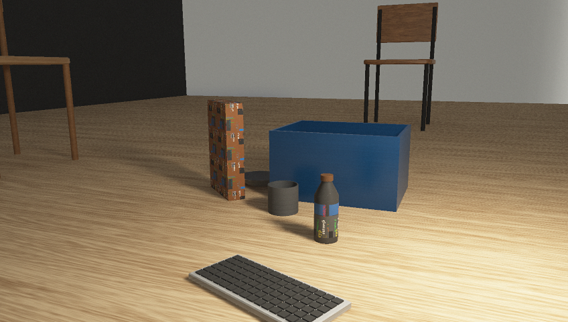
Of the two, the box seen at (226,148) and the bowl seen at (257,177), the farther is the bowl.
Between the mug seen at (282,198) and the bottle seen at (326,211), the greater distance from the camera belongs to the mug.
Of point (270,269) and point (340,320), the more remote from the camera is point (270,269).
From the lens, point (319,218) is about one hundred six centimetres away.
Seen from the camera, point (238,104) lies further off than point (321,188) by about thirty-one centimetres.
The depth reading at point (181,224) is one hundred twenty-one centimetres.
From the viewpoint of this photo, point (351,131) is one hundred sixty centimetres away.
